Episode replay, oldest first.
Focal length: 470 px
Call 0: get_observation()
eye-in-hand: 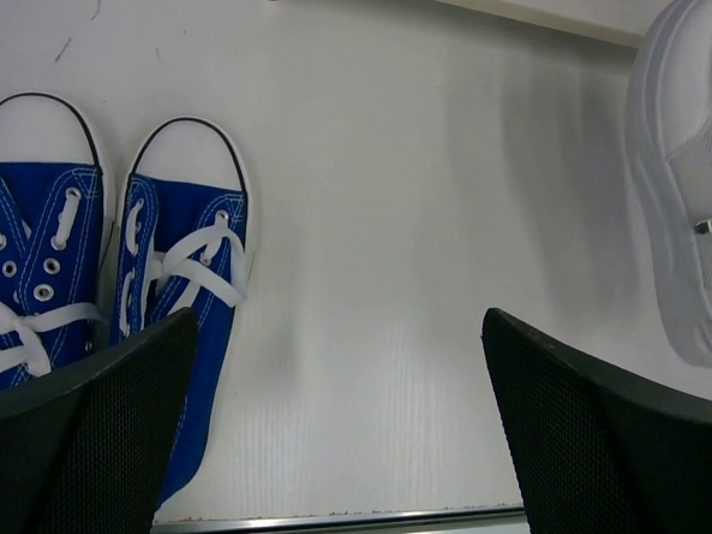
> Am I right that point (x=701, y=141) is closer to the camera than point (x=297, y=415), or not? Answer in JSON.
{"answer": true}
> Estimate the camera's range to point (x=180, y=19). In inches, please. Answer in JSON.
{"answer_in": 14.3}
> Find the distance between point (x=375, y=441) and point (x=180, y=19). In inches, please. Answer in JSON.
{"answer_in": 14.2}
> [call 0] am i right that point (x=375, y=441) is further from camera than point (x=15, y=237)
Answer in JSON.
{"answer": true}
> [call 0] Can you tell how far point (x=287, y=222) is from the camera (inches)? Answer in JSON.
{"answer_in": 14.3}
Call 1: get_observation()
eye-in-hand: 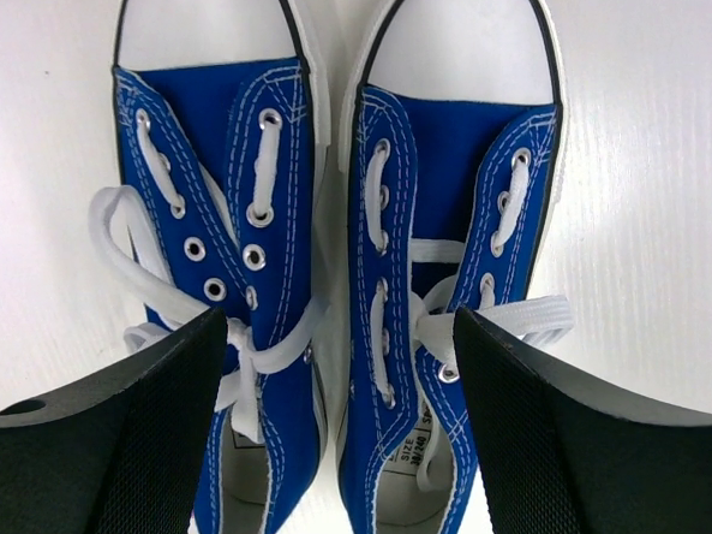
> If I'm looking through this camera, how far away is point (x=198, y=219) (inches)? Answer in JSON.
{"answer_in": 6.8}
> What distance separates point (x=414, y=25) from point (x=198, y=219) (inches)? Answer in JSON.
{"answer_in": 4.1}
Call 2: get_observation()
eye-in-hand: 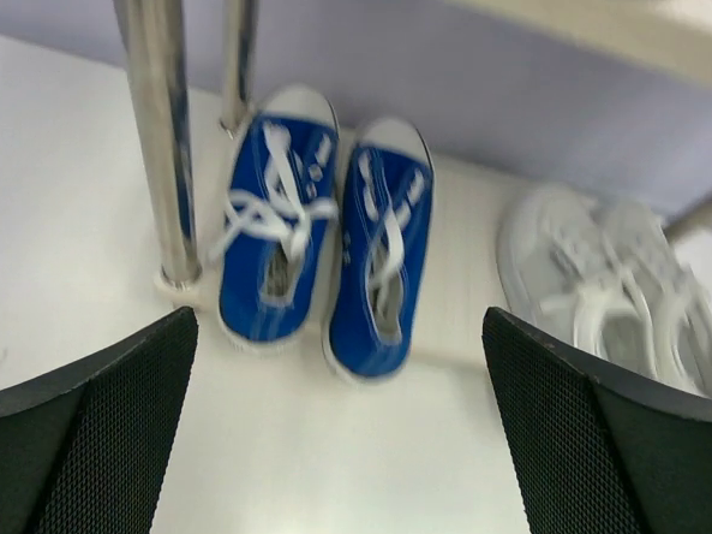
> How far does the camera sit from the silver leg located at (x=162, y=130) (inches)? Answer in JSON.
{"answer_in": 8.6}
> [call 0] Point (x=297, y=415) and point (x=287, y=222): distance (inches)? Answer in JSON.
{"answer_in": 5.7}
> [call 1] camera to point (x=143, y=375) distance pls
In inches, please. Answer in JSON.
{"answer_in": 3.6}
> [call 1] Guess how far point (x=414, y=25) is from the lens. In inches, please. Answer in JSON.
{"answer_in": 6.5}
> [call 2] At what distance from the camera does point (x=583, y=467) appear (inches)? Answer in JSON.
{"answer_in": 3.6}
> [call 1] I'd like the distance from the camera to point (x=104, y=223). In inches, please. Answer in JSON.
{"answer_in": 6.9}
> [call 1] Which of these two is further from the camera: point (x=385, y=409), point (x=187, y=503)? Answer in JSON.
{"answer": "point (x=385, y=409)"}
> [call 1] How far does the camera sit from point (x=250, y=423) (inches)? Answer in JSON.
{"answer_in": 6.5}
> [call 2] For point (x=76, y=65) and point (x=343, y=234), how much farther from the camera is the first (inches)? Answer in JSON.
{"answer_in": 5.6}
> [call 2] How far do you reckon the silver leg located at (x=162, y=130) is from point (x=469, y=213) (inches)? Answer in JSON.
{"answer_in": 12.6}
